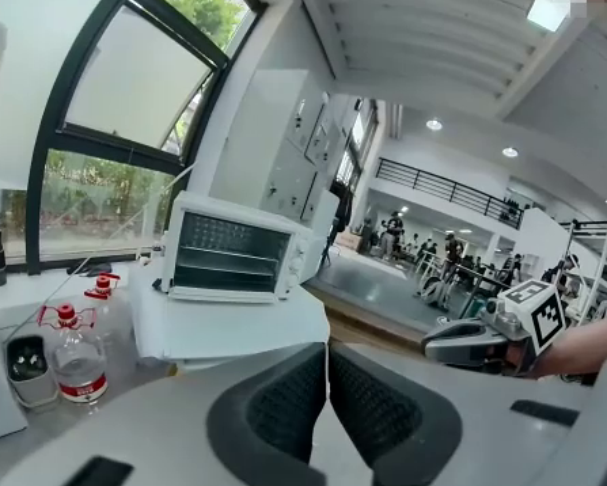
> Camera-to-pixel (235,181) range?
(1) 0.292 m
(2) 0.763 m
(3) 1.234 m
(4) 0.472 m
(3) 1.234 m
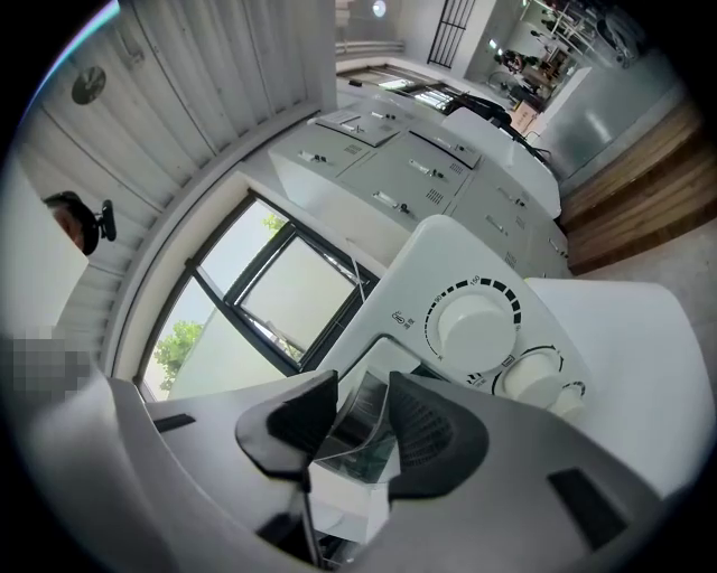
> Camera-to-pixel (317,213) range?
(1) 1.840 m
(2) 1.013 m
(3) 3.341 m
(2) 1.013 m
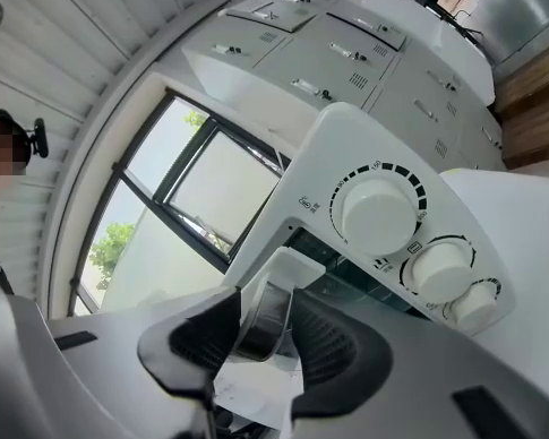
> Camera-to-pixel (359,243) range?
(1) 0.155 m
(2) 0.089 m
(2) 0.089 m
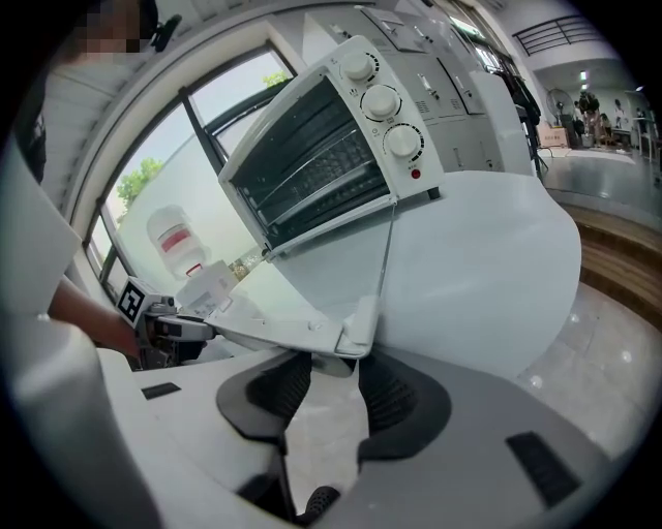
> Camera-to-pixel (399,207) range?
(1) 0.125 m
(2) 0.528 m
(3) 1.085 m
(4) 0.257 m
(4) 0.257 m
